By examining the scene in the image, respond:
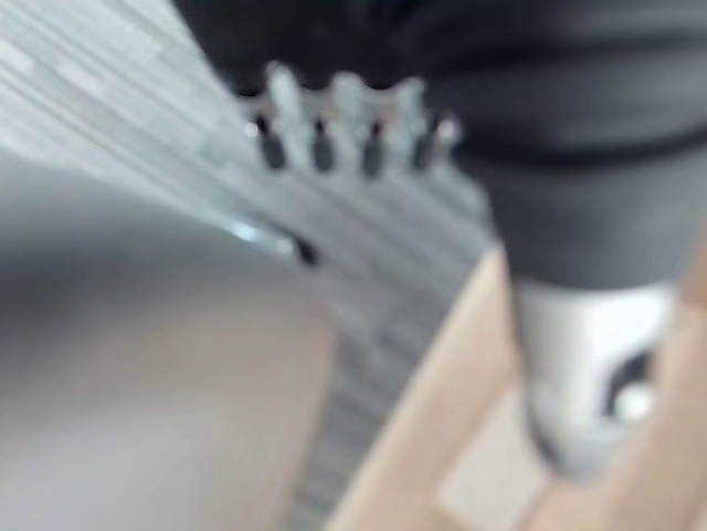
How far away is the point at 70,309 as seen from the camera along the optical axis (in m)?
0.069

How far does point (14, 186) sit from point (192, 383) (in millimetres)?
66

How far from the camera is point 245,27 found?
8.2 centimetres

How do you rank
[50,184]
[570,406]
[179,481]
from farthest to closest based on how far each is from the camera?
1. [570,406]
2. [50,184]
3. [179,481]

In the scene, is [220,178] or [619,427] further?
[220,178]

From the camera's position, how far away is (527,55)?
7.7 centimetres

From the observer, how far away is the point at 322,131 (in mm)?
137

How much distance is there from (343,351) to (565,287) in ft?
1.546

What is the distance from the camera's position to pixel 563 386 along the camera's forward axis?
13.4 centimetres

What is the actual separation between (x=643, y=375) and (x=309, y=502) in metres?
0.564

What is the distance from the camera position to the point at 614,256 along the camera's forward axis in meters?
0.099

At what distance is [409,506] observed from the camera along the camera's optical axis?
0.542m

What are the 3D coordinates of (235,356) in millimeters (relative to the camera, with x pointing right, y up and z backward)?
(-33, -19, -92)

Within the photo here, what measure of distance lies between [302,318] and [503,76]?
0.080 meters

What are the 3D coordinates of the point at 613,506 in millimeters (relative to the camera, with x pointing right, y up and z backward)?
(366, -320, -499)

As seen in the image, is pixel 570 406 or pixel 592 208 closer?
pixel 592 208

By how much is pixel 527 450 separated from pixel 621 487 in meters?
0.127

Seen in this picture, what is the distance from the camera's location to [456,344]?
1.817ft

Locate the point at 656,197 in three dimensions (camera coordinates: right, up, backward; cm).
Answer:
(7.4, 2.2, -8.7)

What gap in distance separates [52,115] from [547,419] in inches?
26.91

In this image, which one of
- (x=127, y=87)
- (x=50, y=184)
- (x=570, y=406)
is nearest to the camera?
(x=50, y=184)

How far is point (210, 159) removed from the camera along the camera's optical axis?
1.676ft

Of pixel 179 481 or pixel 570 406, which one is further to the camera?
pixel 570 406
